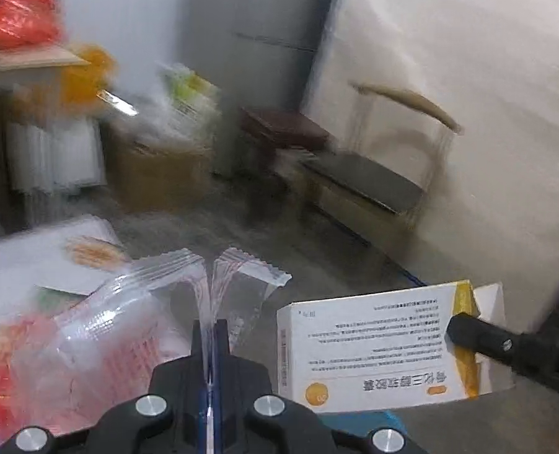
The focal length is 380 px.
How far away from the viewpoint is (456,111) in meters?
1.37

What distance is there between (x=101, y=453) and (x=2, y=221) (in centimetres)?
150.7

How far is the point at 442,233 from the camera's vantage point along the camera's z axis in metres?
1.48

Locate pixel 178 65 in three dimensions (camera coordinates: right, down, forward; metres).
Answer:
(-0.546, -0.936, 1.996)

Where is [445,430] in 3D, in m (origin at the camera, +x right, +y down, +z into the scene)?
(0.522, 0.587, 0.945)

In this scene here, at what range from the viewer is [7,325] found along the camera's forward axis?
13.94 inches

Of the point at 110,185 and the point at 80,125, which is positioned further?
the point at 110,185

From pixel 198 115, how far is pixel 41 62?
47.25 inches

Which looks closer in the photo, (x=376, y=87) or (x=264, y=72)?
(x=376, y=87)

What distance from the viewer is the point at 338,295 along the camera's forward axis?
1390mm

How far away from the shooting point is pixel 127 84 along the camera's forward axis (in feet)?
6.40

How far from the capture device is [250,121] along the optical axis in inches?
61.52

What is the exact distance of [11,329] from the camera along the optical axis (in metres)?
0.35

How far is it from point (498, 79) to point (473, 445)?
4.137 feet

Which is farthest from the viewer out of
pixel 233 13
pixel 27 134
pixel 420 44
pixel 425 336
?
pixel 233 13

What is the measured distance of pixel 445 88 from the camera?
1391mm

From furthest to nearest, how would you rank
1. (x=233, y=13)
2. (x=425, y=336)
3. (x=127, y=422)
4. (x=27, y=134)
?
(x=233, y=13)
(x=27, y=134)
(x=425, y=336)
(x=127, y=422)

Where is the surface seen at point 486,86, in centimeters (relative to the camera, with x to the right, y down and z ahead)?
(83.2, -54.1, 126.3)

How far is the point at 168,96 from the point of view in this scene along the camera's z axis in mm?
1989

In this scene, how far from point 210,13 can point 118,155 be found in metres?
0.89

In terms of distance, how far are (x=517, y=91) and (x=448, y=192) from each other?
508 millimetres

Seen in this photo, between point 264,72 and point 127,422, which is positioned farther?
point 264,72

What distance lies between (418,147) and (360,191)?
518 millimetres
